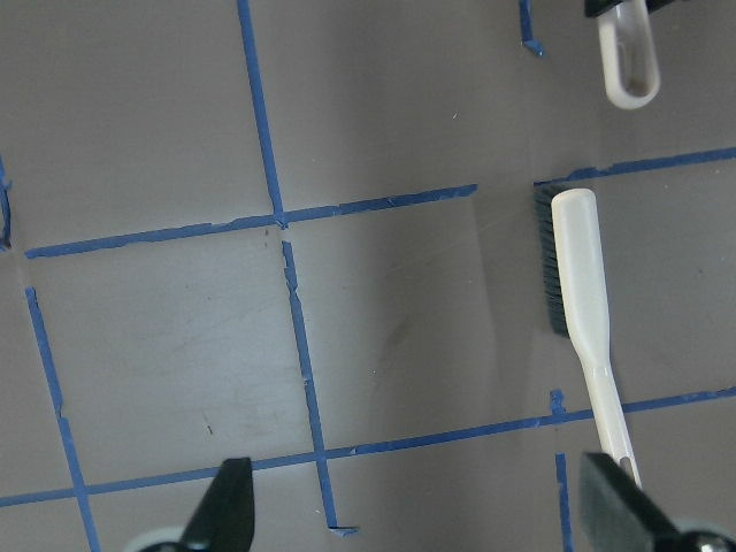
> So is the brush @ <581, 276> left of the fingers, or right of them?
right
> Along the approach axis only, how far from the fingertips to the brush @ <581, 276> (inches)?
11.8 inches
